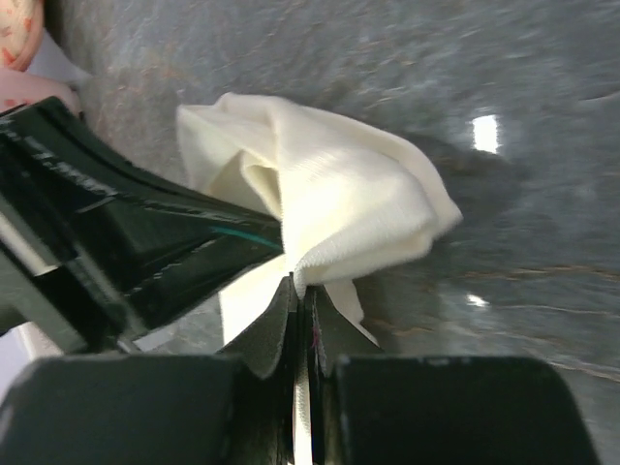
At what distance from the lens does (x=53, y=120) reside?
0.142m

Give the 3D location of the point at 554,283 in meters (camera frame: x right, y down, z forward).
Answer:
(0.077, 0.016, 0.118)

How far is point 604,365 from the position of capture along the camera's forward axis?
0.374ft

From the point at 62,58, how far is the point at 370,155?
0.411m

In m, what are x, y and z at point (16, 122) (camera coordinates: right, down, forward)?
(-0.096, -0.037, 0.124)

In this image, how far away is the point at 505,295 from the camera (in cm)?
13.0

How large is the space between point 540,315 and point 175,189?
0.495ft

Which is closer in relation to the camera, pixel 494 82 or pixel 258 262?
pixel 494 82

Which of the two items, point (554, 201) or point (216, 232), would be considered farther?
point (216, 232)

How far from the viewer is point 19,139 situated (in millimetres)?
124

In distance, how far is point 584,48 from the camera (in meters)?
0.098

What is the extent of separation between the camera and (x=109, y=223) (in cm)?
15.3

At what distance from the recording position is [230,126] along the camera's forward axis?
0.558ft

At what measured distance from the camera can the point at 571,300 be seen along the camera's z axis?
0.380 feet

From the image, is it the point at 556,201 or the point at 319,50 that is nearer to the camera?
the point at 556,201

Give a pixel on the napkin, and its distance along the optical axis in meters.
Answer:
[349, 199], 0.129 meters

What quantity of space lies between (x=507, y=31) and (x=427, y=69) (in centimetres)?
2.6

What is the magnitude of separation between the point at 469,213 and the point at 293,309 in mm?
71
